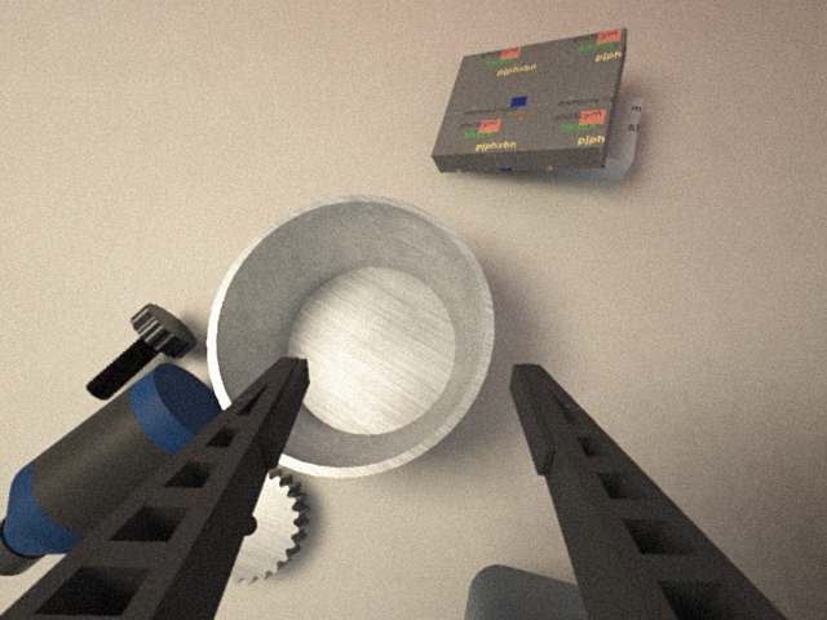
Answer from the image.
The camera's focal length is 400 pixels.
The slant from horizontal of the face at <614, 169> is 90 deg.
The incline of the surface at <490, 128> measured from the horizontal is 20 deg.
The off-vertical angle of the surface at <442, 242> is 5 deg.
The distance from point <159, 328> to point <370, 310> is 12.7 cm.
